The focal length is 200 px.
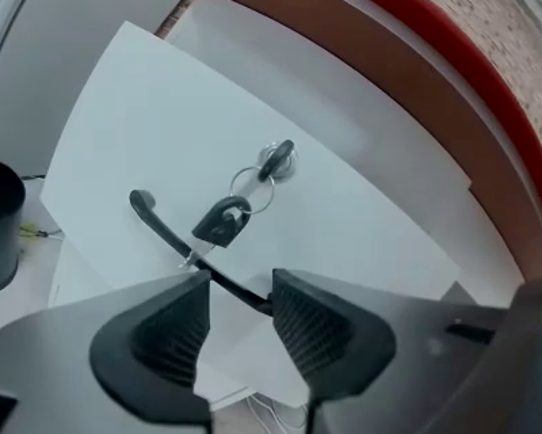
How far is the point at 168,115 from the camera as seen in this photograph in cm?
9.5

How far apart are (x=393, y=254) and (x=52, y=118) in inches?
37.48

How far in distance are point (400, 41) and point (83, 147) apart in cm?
21.4

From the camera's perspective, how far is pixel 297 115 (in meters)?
0.153

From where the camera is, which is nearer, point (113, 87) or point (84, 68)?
point (113, 87)

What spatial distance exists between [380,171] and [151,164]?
0.564 feet

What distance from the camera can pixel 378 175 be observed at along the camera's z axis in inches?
6.47

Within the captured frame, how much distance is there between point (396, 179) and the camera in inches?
6.49

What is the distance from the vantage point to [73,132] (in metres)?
0.095

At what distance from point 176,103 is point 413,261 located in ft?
0.581

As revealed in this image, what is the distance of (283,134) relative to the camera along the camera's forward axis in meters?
0.103

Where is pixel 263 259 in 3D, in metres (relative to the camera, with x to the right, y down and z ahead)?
(-0.004, 0.025, 0.120)

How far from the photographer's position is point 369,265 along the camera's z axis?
126 mm

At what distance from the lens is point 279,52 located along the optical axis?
138 millimetres

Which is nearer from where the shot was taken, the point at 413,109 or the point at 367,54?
the point at 367,54

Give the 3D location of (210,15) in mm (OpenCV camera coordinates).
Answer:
(-50, -184, 127)

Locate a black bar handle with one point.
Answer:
[164,229]

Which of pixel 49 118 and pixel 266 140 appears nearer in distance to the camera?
pixel 266 140
